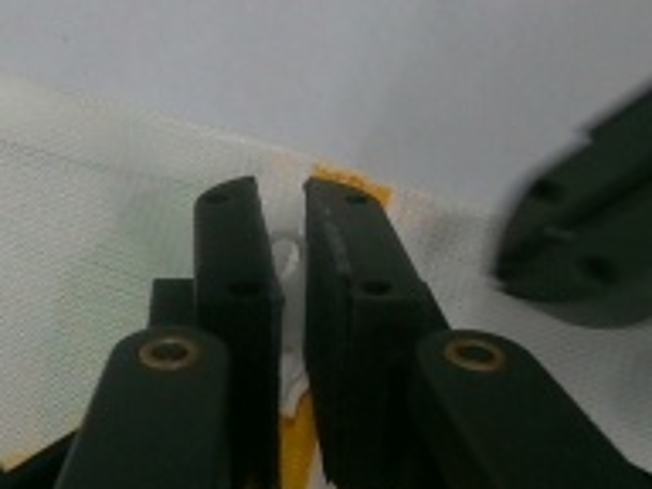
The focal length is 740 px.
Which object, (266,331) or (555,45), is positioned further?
(555,45)

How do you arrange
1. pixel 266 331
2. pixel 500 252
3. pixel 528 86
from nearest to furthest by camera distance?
pixel 266 331
pixel 500 252
pixel 528 86

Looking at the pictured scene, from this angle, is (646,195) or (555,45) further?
(555,45)

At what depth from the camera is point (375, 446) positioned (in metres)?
0.073

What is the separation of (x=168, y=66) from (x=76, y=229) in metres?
0.035

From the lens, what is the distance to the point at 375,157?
0.126m

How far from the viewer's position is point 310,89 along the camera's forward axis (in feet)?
0.426

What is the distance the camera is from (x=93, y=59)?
124 mm

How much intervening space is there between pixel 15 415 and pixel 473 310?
6.9cm

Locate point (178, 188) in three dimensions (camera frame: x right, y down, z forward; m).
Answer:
(-0.024, -0.009, 0.116)

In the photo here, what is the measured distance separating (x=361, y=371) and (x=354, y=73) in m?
0.076

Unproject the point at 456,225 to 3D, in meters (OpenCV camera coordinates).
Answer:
(0.020, -0.003, 0.121)

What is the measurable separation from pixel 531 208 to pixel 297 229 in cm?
3.4

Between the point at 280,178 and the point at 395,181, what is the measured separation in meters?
0.019

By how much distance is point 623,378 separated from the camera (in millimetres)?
116

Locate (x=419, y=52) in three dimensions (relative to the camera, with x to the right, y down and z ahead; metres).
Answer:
(0.016, -0.035, 0.138)

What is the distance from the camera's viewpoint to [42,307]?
0.337 feet

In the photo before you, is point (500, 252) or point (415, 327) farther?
point (500, 252)

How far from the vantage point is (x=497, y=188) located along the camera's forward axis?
0.128 meters

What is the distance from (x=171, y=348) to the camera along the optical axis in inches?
2.60

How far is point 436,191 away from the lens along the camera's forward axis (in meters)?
0.125

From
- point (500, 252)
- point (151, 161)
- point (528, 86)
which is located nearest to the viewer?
point (500, 252)

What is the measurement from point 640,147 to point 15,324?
0.084 meters
